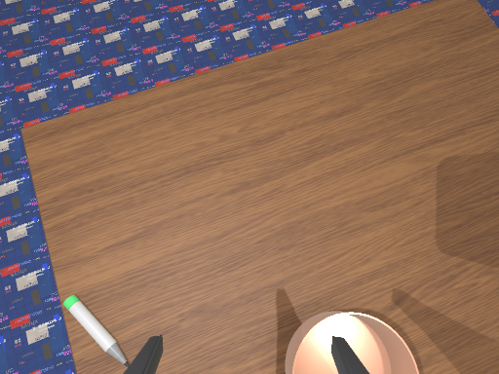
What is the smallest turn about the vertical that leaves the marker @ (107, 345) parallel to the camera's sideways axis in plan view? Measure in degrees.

43

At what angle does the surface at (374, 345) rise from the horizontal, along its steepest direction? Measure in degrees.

0

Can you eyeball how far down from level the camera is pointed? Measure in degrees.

72

